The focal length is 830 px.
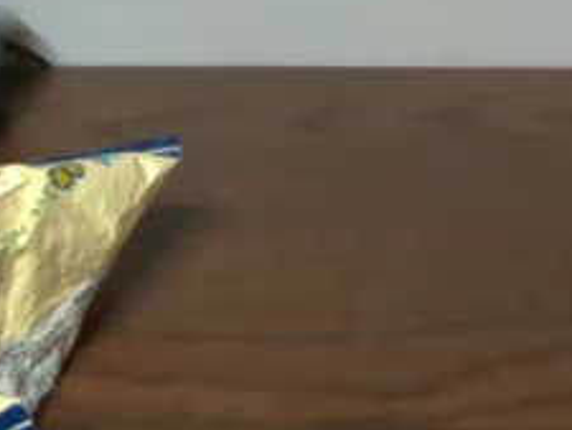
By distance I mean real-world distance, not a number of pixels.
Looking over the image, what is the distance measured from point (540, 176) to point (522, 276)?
97mm

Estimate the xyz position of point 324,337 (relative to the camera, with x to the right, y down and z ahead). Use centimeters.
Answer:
(1.6, 5.2, 35.8)

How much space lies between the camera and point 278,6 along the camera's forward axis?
58.9 centimetres

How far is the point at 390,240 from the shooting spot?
1.371ft

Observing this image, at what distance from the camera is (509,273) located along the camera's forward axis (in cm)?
39.4

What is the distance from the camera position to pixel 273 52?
23.93 inches

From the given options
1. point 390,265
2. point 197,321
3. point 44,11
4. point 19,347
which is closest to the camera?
point 19,347

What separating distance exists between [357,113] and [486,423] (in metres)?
0.266

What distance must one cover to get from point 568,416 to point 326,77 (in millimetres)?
327

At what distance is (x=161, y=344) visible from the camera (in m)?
0.356

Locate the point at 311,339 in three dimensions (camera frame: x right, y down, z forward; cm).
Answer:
(1.1, 5.3, 35.8)

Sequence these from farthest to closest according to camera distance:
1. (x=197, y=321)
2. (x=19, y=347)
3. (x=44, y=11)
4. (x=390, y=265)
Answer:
(x=44, y=11), (x=390, y=265), (x=197, y=321), (x=19, y=347)

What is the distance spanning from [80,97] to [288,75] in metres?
0.147

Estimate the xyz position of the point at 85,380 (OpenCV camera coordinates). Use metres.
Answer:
(-0.083, 0.068, 0.338)

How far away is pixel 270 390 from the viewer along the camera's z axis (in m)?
0.332

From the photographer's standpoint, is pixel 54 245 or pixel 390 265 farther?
pixel 390 265

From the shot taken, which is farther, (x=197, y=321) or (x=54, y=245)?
(x=197, y=321)

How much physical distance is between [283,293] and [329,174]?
0.112m

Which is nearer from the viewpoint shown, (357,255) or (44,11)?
(357,255)

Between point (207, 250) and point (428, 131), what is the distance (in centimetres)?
17.8

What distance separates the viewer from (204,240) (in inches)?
16.53

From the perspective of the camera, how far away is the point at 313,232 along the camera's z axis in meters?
0.425

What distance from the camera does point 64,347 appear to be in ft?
1.119
